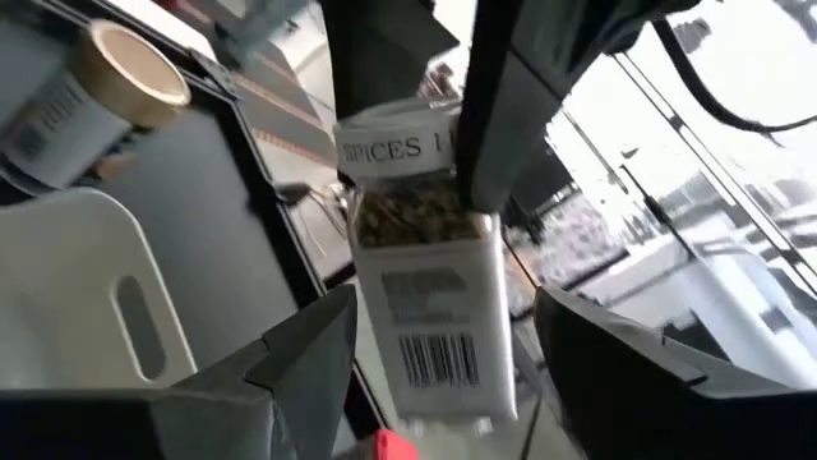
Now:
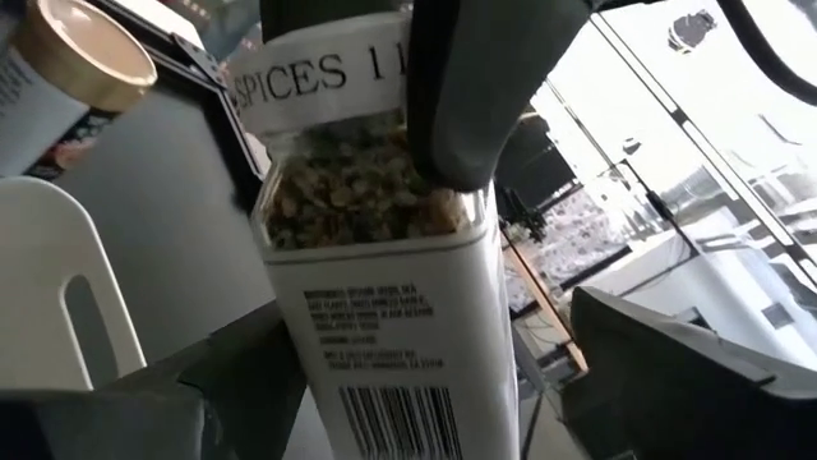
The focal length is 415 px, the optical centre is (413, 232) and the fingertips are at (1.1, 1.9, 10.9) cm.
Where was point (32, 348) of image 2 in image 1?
[88, 340]
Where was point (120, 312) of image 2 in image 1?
[167, 308]
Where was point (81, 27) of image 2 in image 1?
[126, 54]
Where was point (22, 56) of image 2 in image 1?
[76, 81]
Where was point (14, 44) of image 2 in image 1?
[69, 69]
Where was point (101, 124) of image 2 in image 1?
[136, 138]
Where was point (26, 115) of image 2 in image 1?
[76, 133]
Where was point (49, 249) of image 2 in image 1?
[102, 253]
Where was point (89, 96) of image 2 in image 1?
[131, 114]
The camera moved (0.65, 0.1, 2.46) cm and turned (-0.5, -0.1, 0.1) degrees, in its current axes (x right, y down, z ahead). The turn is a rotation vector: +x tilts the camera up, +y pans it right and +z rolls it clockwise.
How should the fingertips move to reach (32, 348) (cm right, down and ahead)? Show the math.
Same point in image 1: (88, 340)
Lens distortion: small
With the camera's turn undone = (88, 340) rotated by (0.5, 0.1, -0.1) degrees = (90, 337)
Disparity in x = 90 - 32 = 58 px
Pixels from centre = 90 - 413 = -323 px
Depth = (focal length * move right - pixels from centre * move ahead) / disparity = (415 * 0.65 - (-323) * 2.46) / 58 = (269.75 - (-794.58)) / 58 = 1064.33 / 58 = 18.4 cm
Right of the camera: about -17.2 cm
Down from the camera: about 5.2 cm
Offset = (right, down, depth) - fingertips = (-17.2, 5.2, 18.4) - (1.1, 1.9, 10.9) = (-18.3, 3.3, 7.5) cm
Between the fingers? no
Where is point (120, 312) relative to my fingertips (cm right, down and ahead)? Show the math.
Same point in image 1: (167, 308)
Lens distortion: small
With the camera's turn undone = (167, 308) rotated by (0.5, 0.1, -0.1) degrees = (168, 305)
Disparity in x = 168 - 120 = 48 px
Pixels from centre = 168 - 413 = -245 px
Depth = (focal length * move right - pixels from centre * move ahead) / disparity = (415 * 0.65 - (-245) * 2.46) / 48 = (269.75 - (-602.7)) / 48 = 872.45 / 48 = 18.2 cm
Right of the camera: about -13.1 cm
Down from the camera: about 3.6 cm
Offset = (right, down, depth) - fingertips = (-13.1, 3.6, 18.2) - (1.1, 1.9, 10.9) = (-14.2, 1.7, 7.3) cm
Between the fingers? no
